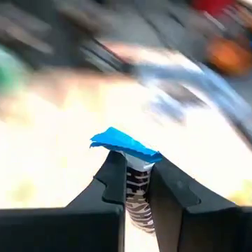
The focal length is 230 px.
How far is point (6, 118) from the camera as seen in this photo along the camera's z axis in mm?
395

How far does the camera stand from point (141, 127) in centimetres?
47.4

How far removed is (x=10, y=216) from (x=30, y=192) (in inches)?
12.00

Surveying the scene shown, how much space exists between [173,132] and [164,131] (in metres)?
0.022

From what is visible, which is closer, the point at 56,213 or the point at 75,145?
the point at 56,213

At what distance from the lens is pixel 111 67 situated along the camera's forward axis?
626mm

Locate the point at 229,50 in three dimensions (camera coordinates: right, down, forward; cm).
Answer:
(135.8, -98.4, 297.9)

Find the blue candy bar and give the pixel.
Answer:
[133, 183]

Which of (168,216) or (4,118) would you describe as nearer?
(168,216)

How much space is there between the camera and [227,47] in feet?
9.771

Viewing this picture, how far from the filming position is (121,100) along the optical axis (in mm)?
529

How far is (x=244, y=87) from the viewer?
2.981 meters

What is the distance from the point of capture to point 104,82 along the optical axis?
1.869 ft

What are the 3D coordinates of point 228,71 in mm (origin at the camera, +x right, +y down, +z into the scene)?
(1390, -746, 3098)

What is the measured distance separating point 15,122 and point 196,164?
0.340 meters

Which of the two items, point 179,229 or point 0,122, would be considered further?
point 0,122

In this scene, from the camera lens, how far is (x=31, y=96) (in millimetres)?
457
